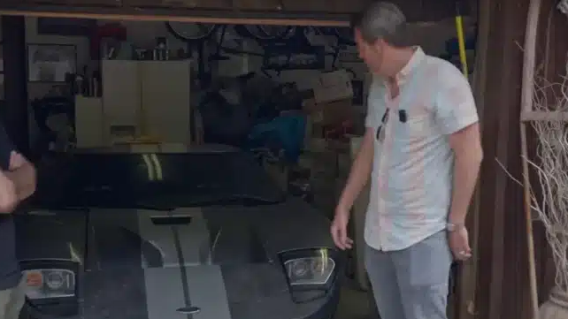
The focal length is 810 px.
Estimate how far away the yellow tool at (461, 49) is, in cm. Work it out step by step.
Opposite edges: (458, 15), (465, 76)
Actual span parallel to the image plane ~ 26.5 cm
Apparent span = sqrt((465 - 458)**2 + (76 - 15)**2) = 61 px
Depth = focal length * actual span / apparent span = 810 * 26.5 / 61 = 351.9 cm
